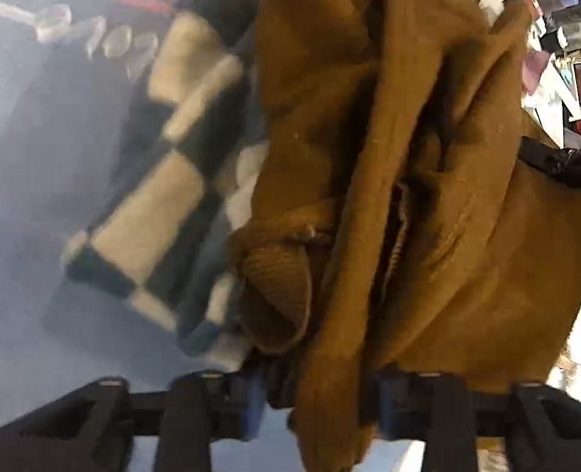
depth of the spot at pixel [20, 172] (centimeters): 16.7
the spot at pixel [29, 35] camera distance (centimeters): 16.5
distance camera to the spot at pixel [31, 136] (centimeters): 17.0
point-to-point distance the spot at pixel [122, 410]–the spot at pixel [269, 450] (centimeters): 18.8
